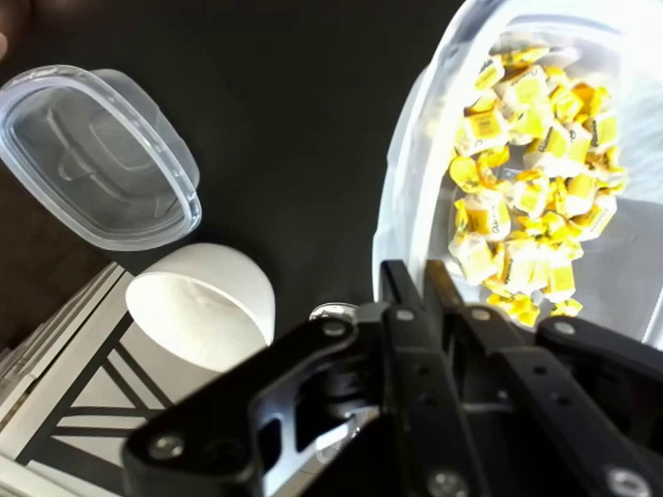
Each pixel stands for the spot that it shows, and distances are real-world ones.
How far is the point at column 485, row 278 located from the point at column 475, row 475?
146 mm

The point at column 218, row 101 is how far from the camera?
414 mm

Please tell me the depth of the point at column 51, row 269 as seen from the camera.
2231 mm

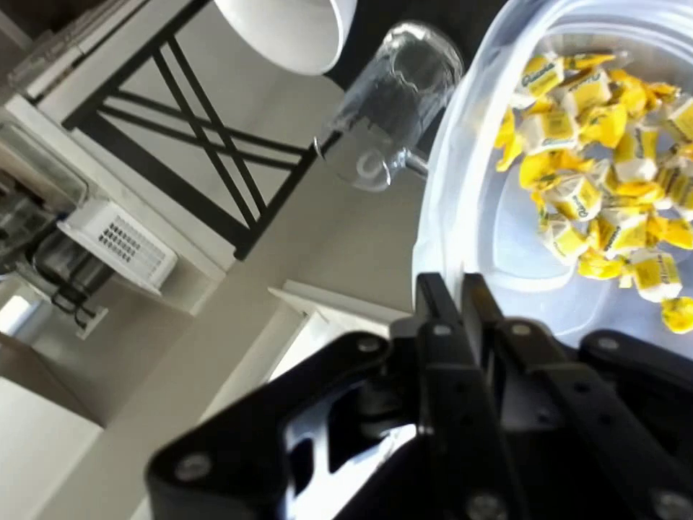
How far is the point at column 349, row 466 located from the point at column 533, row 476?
47 mm

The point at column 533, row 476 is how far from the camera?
84 mm

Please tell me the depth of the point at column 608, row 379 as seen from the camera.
115 mm

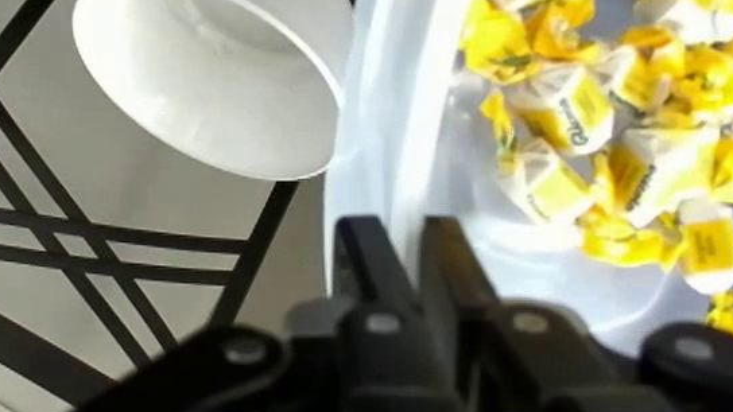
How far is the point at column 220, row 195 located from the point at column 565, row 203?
1122 mm

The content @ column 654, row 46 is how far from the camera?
219 mm

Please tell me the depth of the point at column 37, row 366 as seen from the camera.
1205 mm

